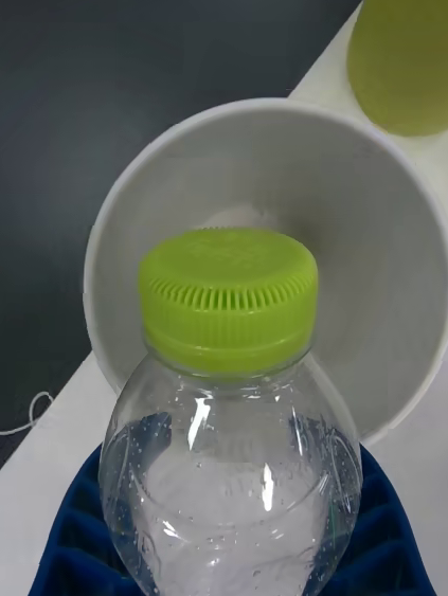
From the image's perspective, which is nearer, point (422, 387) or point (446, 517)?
point (422, 387)

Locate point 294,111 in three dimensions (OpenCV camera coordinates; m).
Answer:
(0.039, -0.102, 0.225)

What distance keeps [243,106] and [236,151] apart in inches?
2.29

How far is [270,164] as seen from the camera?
31.3cm

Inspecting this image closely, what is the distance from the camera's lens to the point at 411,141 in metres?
0.447

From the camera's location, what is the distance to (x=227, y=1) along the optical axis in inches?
17.52

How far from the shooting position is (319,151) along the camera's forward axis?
0.268 metres

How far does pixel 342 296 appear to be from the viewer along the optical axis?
0.380 m

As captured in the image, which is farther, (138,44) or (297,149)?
(138,44)

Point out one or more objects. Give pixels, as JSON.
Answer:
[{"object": "small clear ribbed plastic bottle", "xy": [229, 484]}]

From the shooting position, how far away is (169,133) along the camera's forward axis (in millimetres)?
222

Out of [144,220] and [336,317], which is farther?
[336,317]

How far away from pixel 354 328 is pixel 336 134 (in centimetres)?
16.2

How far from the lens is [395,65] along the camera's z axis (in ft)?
1.094

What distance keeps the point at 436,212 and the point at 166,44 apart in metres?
0.419

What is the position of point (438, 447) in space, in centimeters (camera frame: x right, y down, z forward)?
(24.8, 17.2, 47.2)

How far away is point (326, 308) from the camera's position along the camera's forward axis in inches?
16.18

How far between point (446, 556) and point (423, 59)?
52.8 cm
